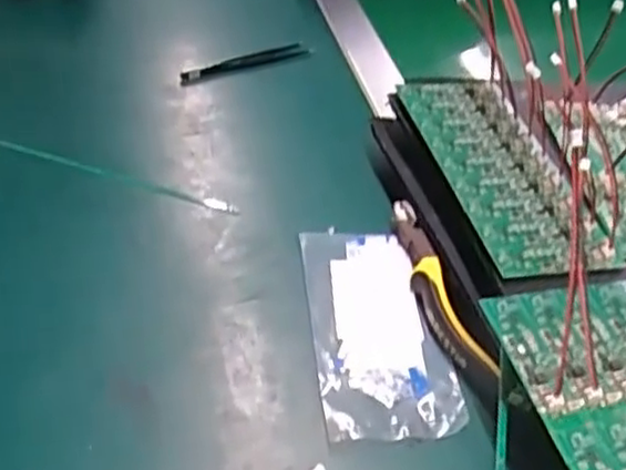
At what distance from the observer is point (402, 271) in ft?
1.674

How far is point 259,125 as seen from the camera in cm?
62.5

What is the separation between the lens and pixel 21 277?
48.2 centimetres

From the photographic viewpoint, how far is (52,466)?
397 mm

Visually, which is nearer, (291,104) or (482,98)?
(482,98)

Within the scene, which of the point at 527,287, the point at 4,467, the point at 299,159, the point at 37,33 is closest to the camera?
the point at 4,467

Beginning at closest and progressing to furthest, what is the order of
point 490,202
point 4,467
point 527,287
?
point 4,467, point 527,287, point 490,202

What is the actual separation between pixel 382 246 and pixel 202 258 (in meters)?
0.120

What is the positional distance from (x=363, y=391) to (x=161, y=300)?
5.37 inches

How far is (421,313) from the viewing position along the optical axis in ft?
1.597

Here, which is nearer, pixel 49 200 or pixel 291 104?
pixel 49 200

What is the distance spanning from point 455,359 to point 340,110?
0.254 metres

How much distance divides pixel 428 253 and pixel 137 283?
187 mm

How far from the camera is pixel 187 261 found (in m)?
0.505

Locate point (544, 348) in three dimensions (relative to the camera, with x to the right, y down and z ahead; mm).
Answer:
(120, 59, 400)

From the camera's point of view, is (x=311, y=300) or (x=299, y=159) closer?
(x=311, y=300)

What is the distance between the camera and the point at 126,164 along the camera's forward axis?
57.5 cm

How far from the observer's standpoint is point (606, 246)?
0.453m

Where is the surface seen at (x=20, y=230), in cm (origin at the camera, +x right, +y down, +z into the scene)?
(-18.9, -0.3, 51.4)

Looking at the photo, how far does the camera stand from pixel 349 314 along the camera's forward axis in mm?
476

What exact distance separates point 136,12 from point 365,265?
1.300 feet

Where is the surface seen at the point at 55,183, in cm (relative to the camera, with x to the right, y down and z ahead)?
(-17.9, -3.6, 55.2)

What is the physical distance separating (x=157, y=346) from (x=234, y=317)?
4.9cm
